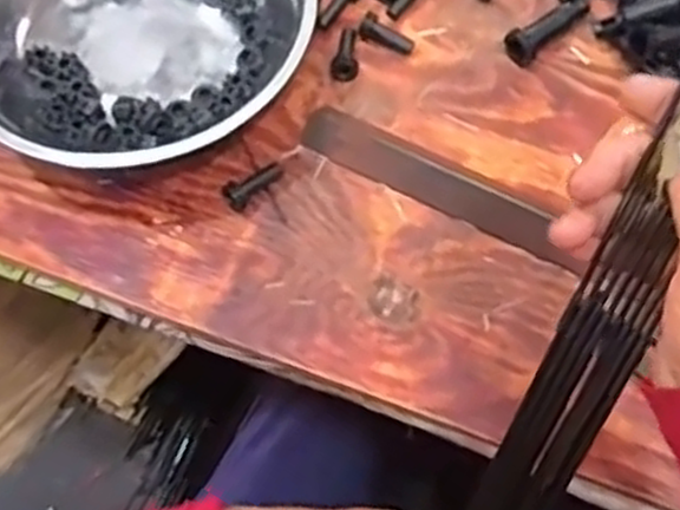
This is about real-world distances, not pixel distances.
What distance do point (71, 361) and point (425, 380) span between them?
33.01 inches

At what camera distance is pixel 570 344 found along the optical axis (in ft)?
1.237

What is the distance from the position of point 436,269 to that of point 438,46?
165 millimetres

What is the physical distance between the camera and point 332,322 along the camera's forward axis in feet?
1.764

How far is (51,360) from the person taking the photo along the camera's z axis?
1.220 m

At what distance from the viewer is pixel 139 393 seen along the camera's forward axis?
3.966 feet

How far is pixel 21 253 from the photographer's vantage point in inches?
22.48

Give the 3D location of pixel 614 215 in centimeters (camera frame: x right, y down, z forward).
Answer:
(11.0, -1.6, 35.2)

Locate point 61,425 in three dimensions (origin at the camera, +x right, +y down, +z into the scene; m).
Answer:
(-0.373, 0.233, 1.299)

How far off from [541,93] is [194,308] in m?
0.263

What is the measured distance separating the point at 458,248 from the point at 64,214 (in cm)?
24.3

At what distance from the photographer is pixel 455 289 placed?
0.543m

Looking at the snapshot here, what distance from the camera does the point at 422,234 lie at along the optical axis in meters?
0.559

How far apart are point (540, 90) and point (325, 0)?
0.523ft

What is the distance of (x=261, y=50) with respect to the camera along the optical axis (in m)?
0.608

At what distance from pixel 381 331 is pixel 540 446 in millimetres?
154

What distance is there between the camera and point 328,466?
64.1cm

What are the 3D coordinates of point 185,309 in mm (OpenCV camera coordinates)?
(-88, 32, 546)
